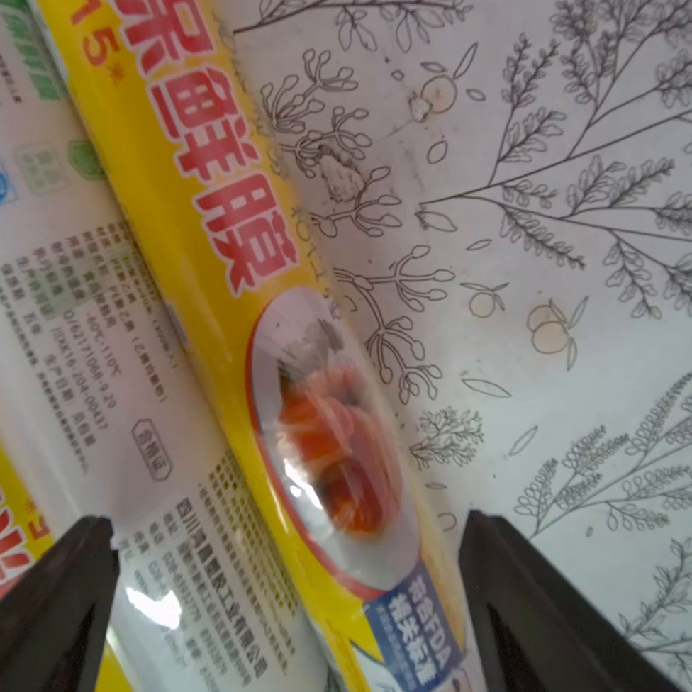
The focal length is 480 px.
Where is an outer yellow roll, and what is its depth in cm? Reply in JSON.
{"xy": [277, 315], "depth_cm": 10.6}
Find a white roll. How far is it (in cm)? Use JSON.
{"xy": [25, 273], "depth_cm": 10.3}
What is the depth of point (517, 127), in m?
0.126
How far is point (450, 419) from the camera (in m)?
0.142
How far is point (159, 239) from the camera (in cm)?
10.6
